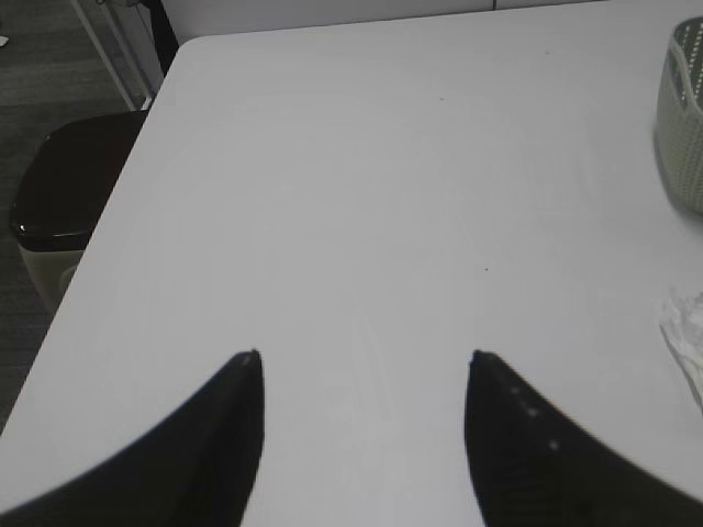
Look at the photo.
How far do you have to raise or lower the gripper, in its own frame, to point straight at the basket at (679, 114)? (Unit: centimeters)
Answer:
Up by 2.4 centimetres
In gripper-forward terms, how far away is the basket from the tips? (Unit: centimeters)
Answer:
31.4 centimetres
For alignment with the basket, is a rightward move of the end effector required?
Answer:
Yes
